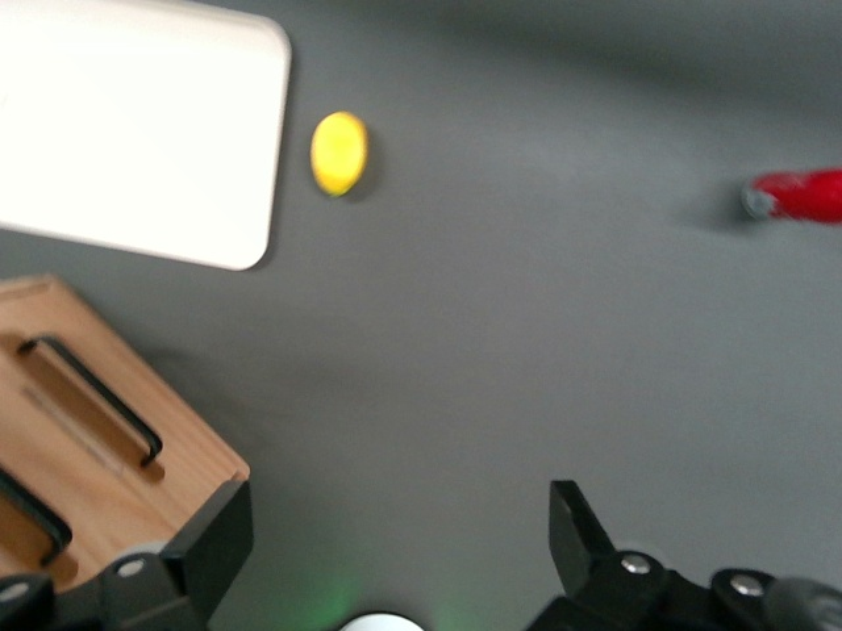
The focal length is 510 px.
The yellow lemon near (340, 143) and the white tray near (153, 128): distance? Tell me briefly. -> They're about 0.217 m apart.
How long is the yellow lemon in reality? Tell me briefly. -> I'd guess 0.084 m.
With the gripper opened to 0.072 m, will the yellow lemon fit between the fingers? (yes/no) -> yes
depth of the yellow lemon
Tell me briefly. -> The camera is 0.524 m from the yellow lemon.
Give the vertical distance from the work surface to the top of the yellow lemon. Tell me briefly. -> It reaches 0.041 m.
